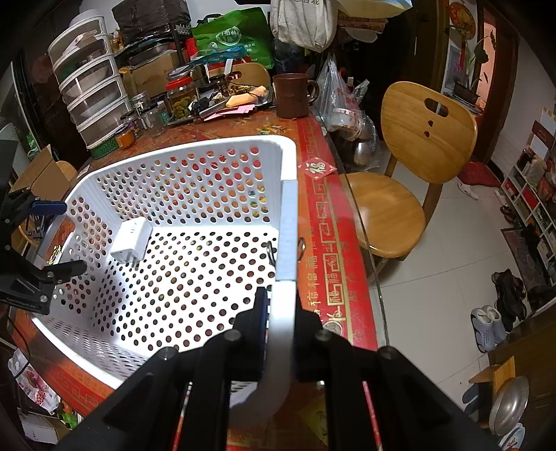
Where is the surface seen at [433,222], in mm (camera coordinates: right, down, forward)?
(1062, -107, 1156)

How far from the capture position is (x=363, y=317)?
199mm

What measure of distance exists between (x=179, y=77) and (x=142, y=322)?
0.667 meters

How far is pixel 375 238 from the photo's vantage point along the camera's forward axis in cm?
67.7

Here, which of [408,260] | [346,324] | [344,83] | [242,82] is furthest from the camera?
[408,260]

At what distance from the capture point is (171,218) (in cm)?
26.6

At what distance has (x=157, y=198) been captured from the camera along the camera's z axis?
240mm

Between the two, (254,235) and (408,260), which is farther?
(408,260)

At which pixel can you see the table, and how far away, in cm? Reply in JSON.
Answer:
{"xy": [330, 243], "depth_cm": 25.7}

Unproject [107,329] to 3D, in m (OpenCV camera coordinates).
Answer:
(-0.218, 0.117, 0.195)

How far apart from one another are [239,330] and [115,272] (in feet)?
0.896

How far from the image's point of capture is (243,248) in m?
0.248

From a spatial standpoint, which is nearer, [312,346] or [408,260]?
[312,346]

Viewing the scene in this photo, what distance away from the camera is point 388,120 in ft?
2.167

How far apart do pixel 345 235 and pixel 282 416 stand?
0.220m

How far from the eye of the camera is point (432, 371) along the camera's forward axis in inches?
25.97

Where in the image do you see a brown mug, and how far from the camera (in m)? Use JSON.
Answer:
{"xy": [292, 94], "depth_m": 0.438}

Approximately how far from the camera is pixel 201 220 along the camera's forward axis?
26.5cm

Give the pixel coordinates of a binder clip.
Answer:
(271, 250)

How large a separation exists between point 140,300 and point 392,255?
27.74 inches
